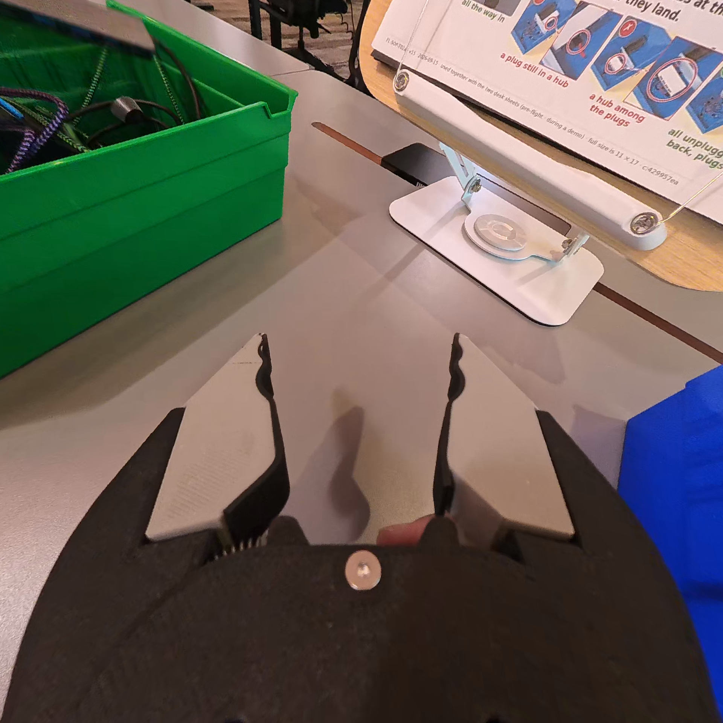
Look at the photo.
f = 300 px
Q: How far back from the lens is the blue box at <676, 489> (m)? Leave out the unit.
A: 0.167
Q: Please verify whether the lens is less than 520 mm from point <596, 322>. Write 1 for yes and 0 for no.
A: 1
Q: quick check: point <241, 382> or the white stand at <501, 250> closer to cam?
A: point <241, 382>
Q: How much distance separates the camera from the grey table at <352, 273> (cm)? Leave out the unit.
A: 28.2
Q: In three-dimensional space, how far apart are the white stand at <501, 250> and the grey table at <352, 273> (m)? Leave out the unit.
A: 0.172
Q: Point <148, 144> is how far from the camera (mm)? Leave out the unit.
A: 163
